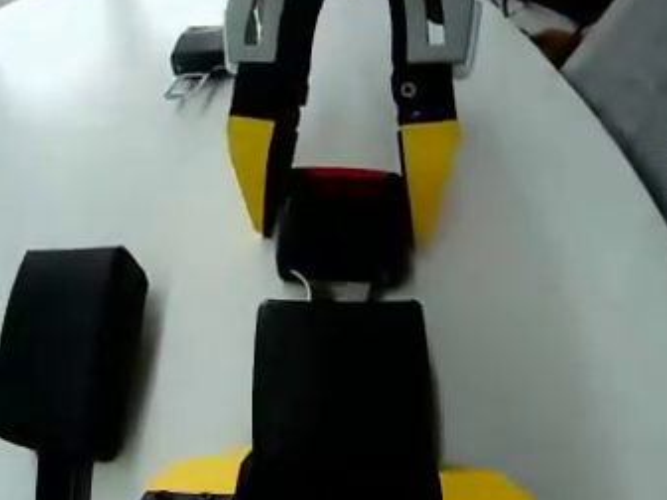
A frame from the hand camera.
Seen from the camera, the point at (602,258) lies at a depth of 0.172 m.
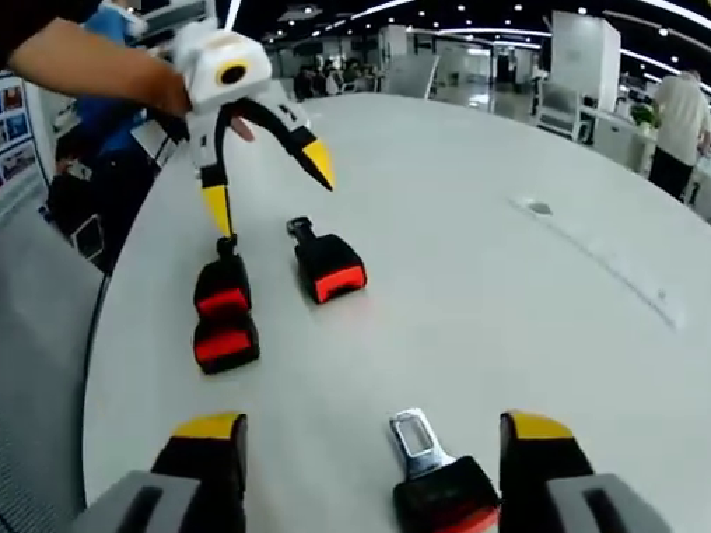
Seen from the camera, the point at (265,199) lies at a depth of 0.447 m.
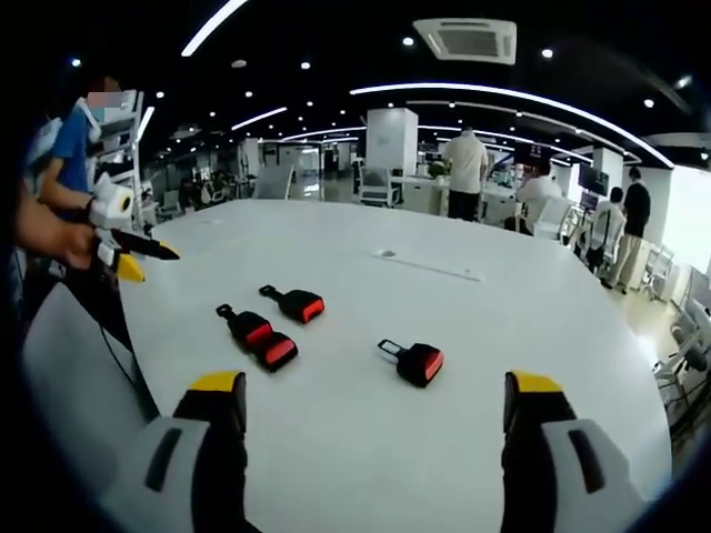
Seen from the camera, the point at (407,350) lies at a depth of 0.293 m.
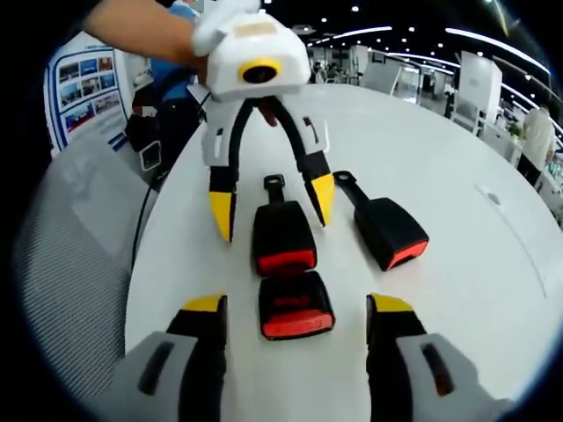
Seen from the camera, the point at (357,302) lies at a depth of 0.132 m.
